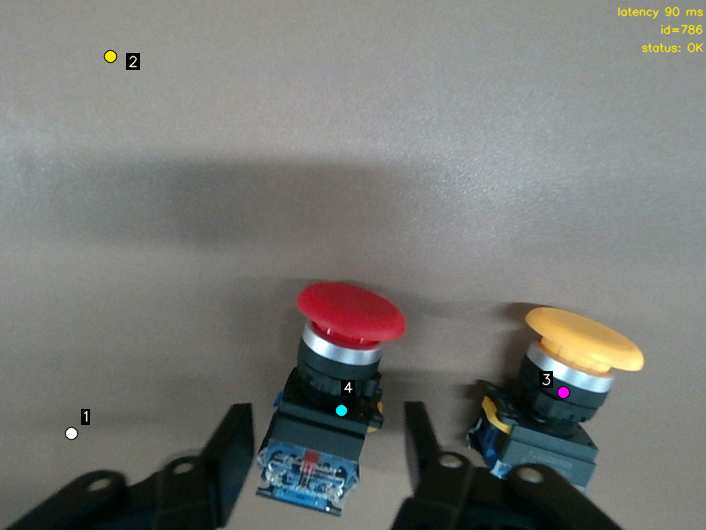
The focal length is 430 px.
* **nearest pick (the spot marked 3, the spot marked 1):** spot marked 3
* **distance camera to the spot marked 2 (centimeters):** 15.0
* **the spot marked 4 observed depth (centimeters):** 14.9
